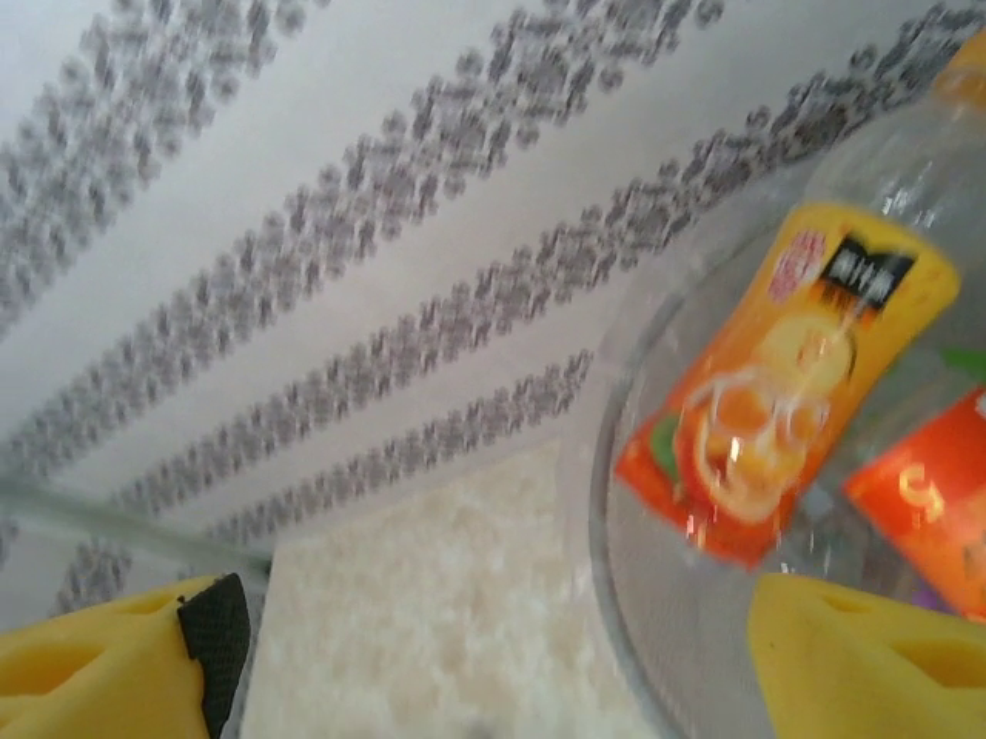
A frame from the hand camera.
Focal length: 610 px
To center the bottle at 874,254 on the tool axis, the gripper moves 12.3 cm to the right and 2.3 cm up.
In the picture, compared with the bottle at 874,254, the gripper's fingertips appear lower.
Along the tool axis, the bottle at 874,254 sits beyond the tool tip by 12.2 cm.
